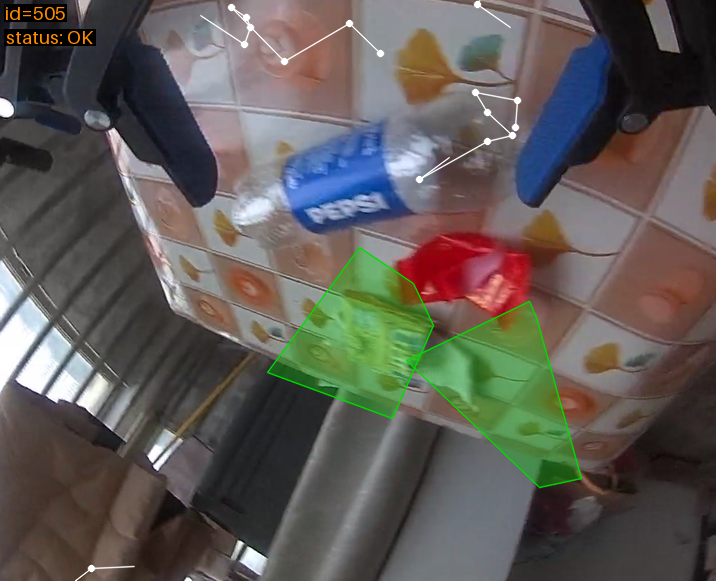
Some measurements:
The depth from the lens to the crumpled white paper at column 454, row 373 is 0.417 meters.
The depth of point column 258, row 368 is 1.156 meters.
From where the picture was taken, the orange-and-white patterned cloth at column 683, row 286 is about 0.205 meters away.
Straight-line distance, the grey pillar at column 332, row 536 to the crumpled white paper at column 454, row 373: 0.637 meters.
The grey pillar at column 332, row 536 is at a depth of 0.782 meters.
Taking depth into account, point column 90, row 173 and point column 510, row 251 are 1.353 meters apart.
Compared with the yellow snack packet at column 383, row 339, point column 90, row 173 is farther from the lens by 0.662 meters.
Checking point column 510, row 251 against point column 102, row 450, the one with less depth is point column 510, row 251.
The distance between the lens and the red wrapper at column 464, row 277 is 0.264 meters.
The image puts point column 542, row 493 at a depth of 0.936 meters.
